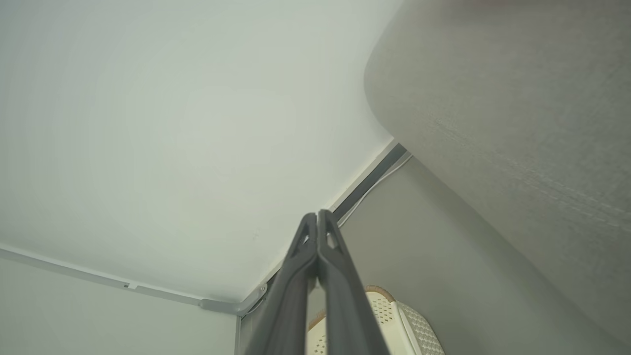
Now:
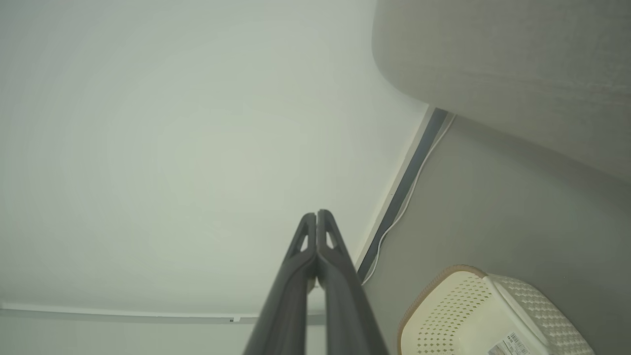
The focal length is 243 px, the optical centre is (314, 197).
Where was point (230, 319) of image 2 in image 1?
[125, 284]
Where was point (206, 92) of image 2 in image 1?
[186, 37]
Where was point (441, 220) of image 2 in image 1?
[369, 244]
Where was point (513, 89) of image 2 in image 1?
[471, 153]
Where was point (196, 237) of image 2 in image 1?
[116, 186]
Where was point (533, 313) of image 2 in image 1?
[421, 343]
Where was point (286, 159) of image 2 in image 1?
[246, 138]
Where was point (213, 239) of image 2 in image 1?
[136, 195]
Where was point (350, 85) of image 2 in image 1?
[332, 94]
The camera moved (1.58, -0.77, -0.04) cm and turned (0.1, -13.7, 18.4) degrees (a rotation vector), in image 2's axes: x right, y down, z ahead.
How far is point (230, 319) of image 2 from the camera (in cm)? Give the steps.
Match in image 1: (125, 284)
Lens distortion: small
With the camera's turn undone = (125, 284) rotated by (-0.1, 13.7, -18.4) degrees = (235, 314)
Shift in x = 235 - 230 = 5 px, too small to triangulate
Depth by eye ≈ 95.8 cm
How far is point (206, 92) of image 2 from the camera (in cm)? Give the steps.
Match in image 1: (186, 37)
Lens distortion: small
With the camera's turn undone = (186, 37) rotated by (-0.1, 13.7, -18.4) degrees = (215, 89)
Shift in x = 215 - 206 = 9 px, too small to triangulate
Depth by eye ≈ 55.6 cm
